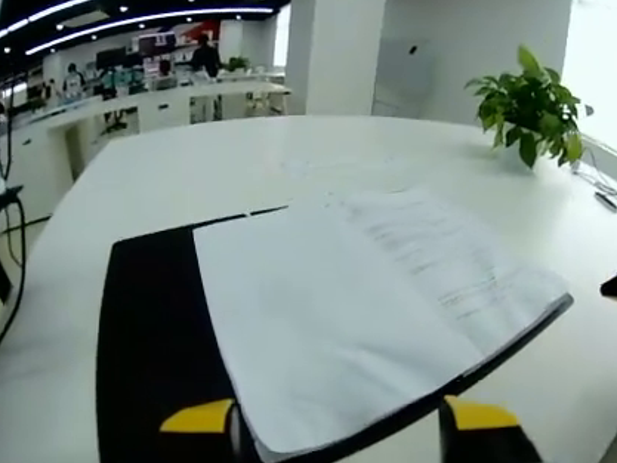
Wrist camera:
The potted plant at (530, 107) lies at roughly 26.7 inches from the camera.
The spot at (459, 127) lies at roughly 50.5 inches from the camera.
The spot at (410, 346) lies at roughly 8.8 inches from the camera.
